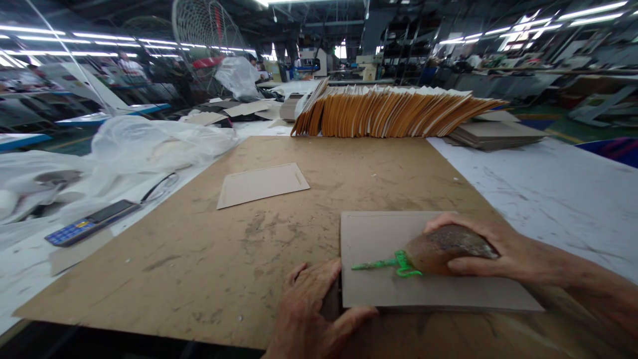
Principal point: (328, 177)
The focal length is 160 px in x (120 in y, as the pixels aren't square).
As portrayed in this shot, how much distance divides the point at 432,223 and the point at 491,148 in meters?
0.574

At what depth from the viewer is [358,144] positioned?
606 mm

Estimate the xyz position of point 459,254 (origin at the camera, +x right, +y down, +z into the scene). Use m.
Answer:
(0.133, 0.104, 0.158)

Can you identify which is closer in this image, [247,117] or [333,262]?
[333,262]

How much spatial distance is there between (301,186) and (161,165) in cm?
46.1

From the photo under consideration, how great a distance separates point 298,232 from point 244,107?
3.506 ft

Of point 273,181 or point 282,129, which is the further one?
point 282,129

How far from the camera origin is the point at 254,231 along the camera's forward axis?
30.5 cm

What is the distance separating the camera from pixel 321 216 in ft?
1.078

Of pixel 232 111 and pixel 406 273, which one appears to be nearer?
pixel 406 273

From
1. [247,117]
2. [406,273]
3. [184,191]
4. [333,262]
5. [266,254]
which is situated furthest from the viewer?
[247,117]

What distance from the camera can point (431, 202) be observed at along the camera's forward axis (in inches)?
13.72

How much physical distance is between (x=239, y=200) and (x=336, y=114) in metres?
0.496

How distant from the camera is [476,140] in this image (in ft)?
1.651

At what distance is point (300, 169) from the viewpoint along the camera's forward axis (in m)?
0.472

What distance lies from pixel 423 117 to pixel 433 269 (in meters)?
0.614

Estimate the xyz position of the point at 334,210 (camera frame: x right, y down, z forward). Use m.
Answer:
(0.012, 0.096, 0.342)

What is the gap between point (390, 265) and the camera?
0.659 feet

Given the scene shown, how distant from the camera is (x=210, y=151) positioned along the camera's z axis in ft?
1.589

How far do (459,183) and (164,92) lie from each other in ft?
19.418

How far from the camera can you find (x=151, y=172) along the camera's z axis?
1.615 ft

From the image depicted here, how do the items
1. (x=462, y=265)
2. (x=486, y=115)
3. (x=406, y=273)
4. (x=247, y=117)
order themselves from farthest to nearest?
(x=247, y=117), (x=486, y=115), (x=406, y=273), (x=462, y=265)

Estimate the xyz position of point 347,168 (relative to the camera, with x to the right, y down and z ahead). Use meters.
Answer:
(0.056, -0.034, 0.466)
